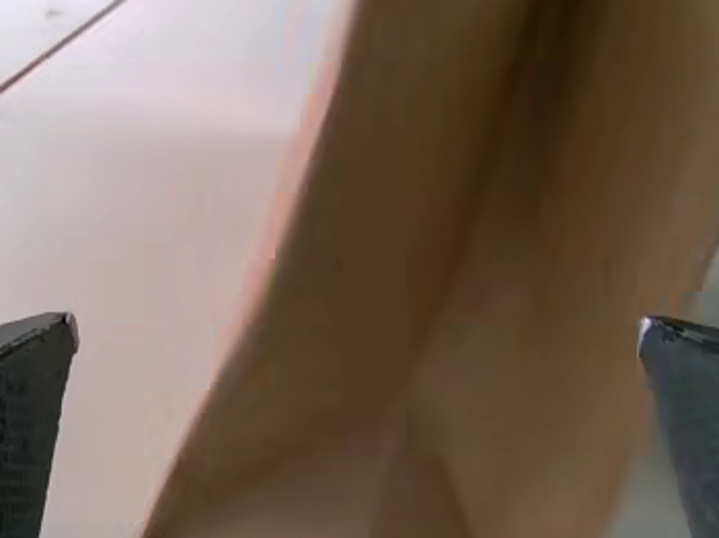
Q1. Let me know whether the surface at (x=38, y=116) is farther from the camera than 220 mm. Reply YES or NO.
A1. YES

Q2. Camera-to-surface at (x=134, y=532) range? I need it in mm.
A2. 170 mm.

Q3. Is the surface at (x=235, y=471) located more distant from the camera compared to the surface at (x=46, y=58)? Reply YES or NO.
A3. NO

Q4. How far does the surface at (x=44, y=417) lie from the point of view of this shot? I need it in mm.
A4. 85 mm from the camera.

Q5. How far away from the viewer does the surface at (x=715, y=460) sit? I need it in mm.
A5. About 89 mm from the camera.

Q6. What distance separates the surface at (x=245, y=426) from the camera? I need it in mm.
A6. The camera is 167 mm from the surface at (x=245, y=426).

